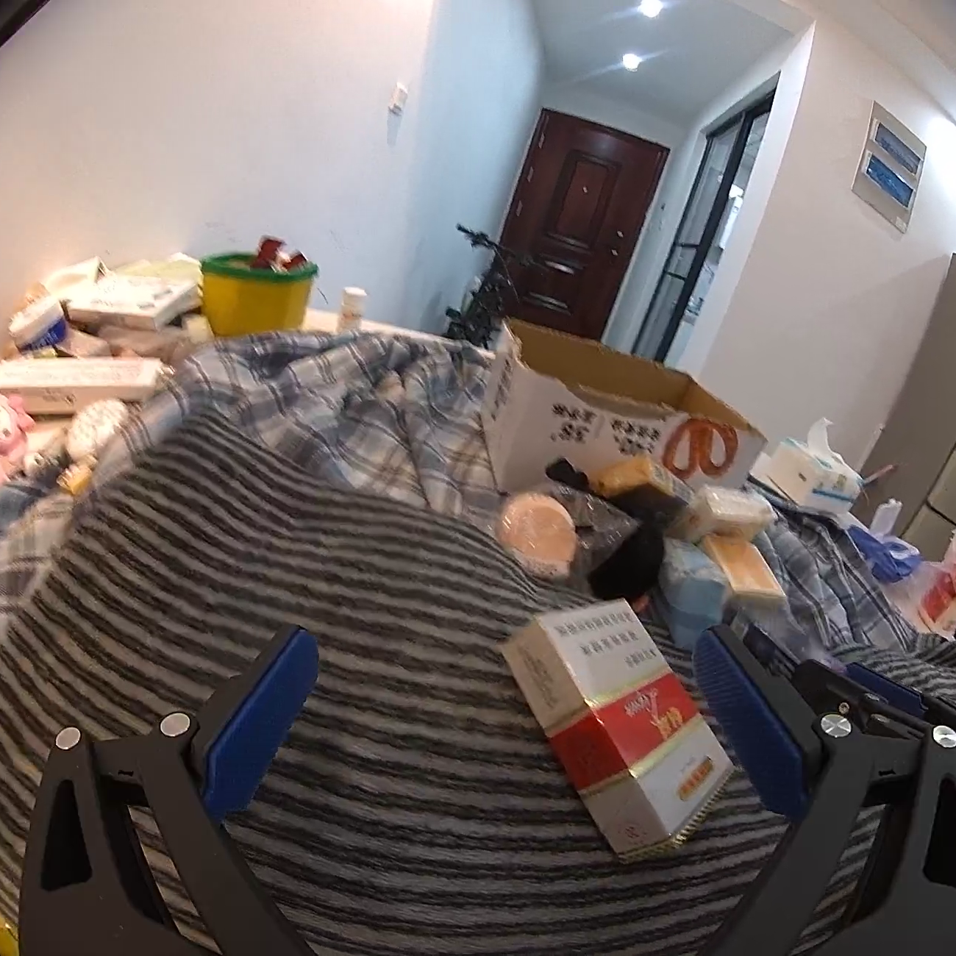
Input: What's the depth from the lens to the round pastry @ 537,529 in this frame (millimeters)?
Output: The round pastry @ 537,529 sits about 225 millimeters away.
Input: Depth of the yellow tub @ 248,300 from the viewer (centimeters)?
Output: Roughly 40.3 centimeters from the viewpoint.
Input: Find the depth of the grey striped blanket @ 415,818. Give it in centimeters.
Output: It's about 10.4 centimeters away.
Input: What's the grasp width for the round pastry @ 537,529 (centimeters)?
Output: I'd estimate 4.0 centimeters.
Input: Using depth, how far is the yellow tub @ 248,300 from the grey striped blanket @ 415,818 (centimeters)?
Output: Close to 50.0 centimeters.
